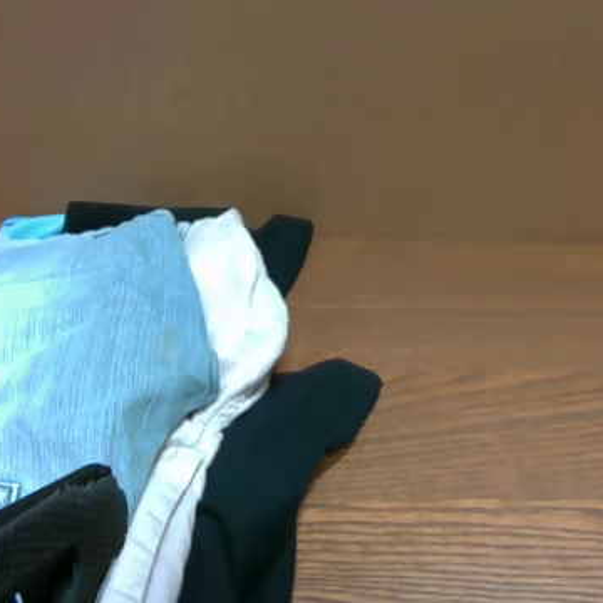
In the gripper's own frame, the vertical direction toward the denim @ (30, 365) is down.
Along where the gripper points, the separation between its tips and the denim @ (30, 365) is 16.3 centimetres.
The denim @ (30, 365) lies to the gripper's left.
